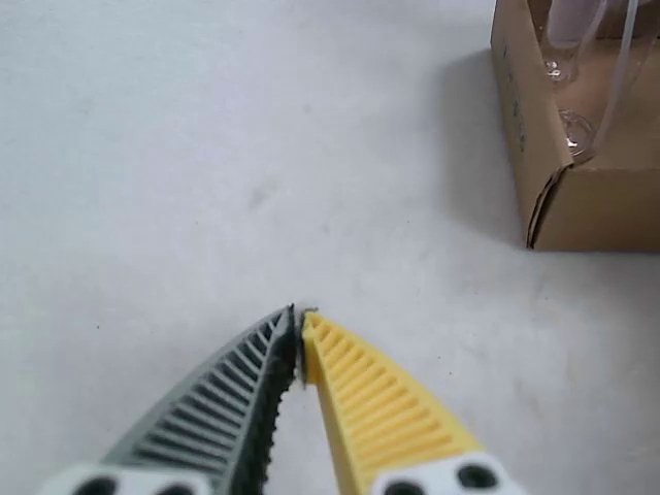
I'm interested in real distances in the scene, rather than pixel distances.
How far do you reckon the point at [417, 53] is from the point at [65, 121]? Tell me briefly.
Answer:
Looks like 21.4cm.
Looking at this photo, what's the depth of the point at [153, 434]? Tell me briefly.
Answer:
8.5cm.
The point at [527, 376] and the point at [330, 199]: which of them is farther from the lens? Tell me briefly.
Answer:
The point at [330, 199], I'd say.
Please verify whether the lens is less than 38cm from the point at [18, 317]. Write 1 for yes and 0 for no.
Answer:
1
